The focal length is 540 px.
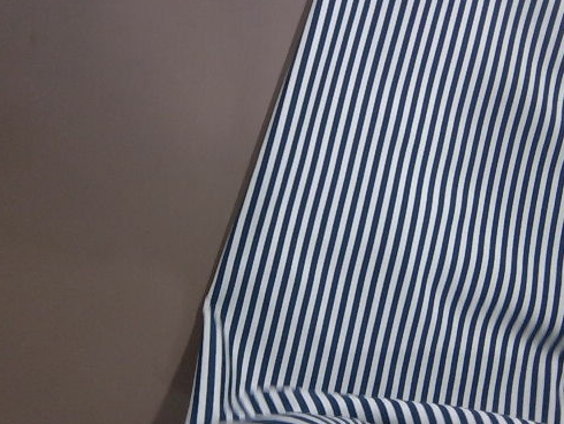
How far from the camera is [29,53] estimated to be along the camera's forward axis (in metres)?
0.25

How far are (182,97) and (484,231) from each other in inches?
6.87

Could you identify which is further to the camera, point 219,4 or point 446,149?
point 446,149

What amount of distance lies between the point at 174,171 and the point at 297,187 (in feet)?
0.20

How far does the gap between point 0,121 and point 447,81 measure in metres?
0.23

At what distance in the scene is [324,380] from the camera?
0.26 meters

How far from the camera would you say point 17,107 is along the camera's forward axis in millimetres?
251

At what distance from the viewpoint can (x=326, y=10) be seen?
269 millimetres

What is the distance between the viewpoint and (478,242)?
0.29 m

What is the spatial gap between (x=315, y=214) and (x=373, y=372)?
8.4 cm

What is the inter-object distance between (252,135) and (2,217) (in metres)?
0.12

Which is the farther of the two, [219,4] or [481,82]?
[481,82]

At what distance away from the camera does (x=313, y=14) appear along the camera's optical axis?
26.7 cm

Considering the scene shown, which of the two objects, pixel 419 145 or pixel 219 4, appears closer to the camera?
pixel 219 4

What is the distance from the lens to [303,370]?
26.2cm

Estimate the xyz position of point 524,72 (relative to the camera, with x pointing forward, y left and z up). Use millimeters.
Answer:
(293, -136, 78)

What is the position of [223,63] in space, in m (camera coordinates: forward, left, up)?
(0.260, 0.028, 0.072)

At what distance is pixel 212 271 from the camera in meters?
0.26

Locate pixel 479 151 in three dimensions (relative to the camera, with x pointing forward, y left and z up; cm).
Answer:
(29.1, -10.9, 3.3)

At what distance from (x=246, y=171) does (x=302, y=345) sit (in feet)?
0.29

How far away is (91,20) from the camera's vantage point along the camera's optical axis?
0.835 feet
